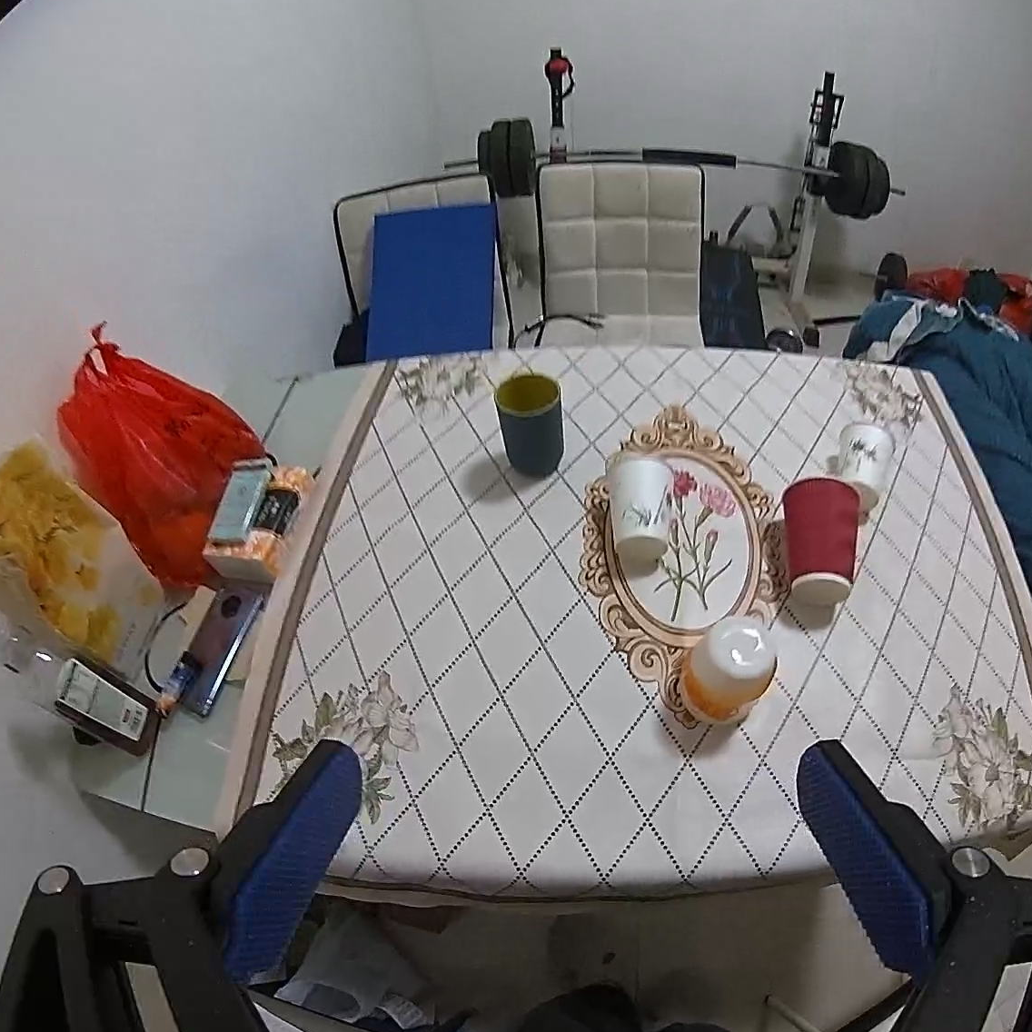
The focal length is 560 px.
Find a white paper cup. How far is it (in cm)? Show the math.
Location: (639, 510)
Edge pixels: (639, 455), (639, 576)
Apparent size = 576 - 455 = 121 px
Physical size ≈ 12.5 cm
Depth = focal length * physical size / apparent size = 560 * 12.5 / 121 = 57.9 cm
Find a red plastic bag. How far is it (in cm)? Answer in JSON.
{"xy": [137, 458], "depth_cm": 48.9}
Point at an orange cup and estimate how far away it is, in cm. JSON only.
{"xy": [728, 671], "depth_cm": 41.7}
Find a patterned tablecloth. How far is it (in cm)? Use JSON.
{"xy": [482, 658], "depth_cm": 52.9}
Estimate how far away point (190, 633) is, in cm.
55.0
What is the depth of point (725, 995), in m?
0.88
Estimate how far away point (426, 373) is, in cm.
76.8
